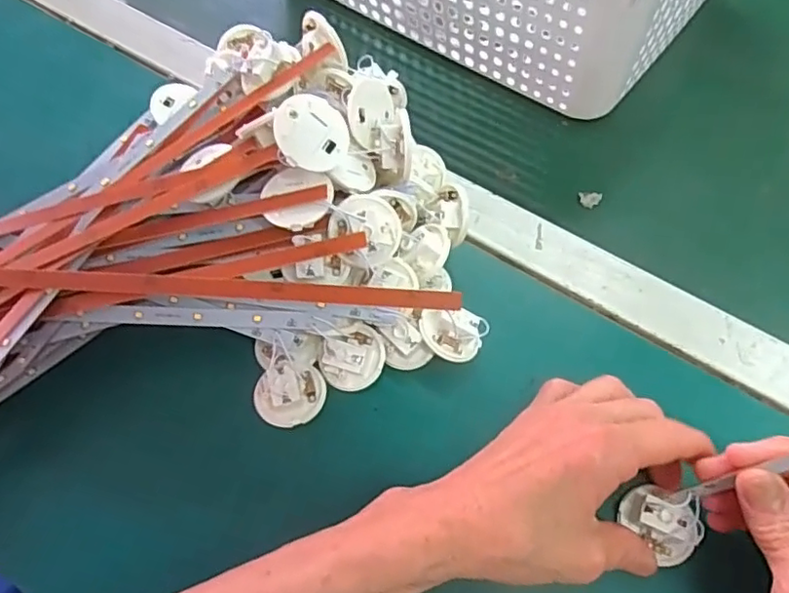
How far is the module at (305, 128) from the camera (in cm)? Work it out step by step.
Edges: (272, 133), (349, 133)
Physical size ≈ 3.9 cm
Size in pixels = 349 - 272 = 77 px
Focal length ≈ 610 px
Depth = focal length × physical size / size in pixels = 610 × 3.9 / 77 = 30.9 cm
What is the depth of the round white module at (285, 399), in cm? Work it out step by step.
Edges: (252, 395), (327, 394)
Physical size ≈ 4.1 cm
Size in pixels = √((327 - 252)² + (395 - 394)²) = 75 px
Depth = focal length × physical size / size in pixels = 610 × 4.1 / 75 = 33.3 cm
